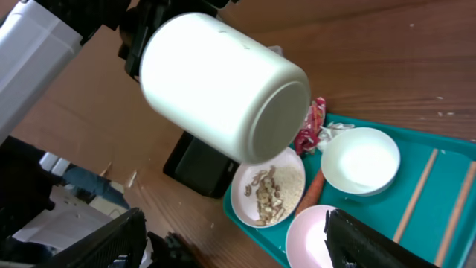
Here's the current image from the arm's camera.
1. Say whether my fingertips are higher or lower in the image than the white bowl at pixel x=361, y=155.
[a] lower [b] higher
[a]
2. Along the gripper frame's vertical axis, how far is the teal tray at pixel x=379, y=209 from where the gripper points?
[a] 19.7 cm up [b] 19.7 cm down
[b]
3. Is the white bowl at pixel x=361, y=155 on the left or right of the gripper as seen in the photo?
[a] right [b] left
[a]
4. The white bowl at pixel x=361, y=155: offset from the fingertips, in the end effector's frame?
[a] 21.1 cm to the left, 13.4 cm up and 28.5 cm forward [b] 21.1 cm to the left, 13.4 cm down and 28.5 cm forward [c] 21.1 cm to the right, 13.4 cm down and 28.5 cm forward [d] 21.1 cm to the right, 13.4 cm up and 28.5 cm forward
[c]
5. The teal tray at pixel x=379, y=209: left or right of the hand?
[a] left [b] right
[b]
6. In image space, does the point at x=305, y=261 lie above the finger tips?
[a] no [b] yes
[a]
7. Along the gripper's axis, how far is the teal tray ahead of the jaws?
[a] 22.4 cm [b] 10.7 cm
[a]
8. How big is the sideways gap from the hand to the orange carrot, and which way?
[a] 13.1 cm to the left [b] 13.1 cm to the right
[b]
